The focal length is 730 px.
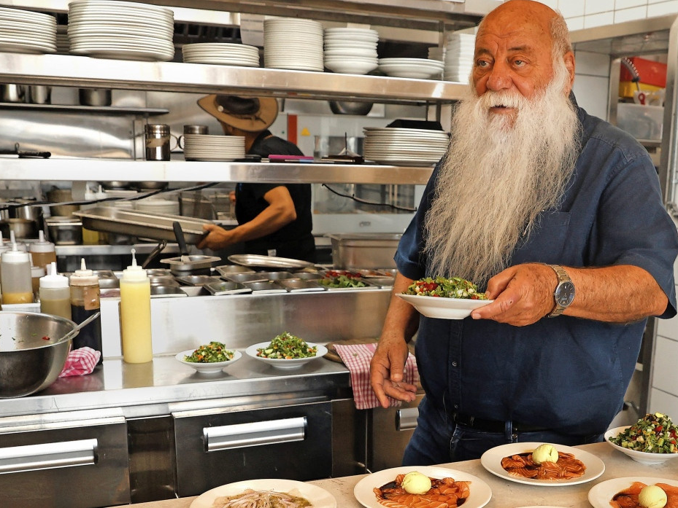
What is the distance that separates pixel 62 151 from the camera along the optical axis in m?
5.54

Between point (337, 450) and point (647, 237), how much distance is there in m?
1.49

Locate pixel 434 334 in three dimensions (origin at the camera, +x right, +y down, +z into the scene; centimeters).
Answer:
(28, 24, 215)

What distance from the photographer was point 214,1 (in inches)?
127

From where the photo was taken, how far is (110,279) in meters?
3.35

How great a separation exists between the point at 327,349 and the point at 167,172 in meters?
0.98

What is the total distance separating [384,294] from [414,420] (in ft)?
2.22

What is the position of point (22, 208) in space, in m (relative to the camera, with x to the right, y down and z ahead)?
(-2.24, -0.33, 5.27)

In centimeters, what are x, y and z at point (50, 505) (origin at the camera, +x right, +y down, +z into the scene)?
(-93, 82, 241)

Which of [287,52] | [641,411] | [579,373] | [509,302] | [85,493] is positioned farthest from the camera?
[641,411]

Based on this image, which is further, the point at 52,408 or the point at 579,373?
the point at 52,408

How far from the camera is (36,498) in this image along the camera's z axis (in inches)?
94.4

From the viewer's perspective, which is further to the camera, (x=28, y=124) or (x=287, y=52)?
(x=28, y=124)

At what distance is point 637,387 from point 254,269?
8.02 feet

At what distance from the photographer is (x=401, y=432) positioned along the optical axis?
113 inches

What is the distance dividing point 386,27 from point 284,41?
1089 millimetres

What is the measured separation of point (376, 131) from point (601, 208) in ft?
4.89

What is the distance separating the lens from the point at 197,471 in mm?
2578

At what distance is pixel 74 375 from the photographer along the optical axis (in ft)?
8.80

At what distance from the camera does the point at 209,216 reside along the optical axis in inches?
203

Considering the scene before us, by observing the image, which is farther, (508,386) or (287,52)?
(287,52)

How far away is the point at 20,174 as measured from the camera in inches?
110

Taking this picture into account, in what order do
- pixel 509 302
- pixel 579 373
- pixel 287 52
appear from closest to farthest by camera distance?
pixel 509 302 → pixel 579 373 → pixel 287 52
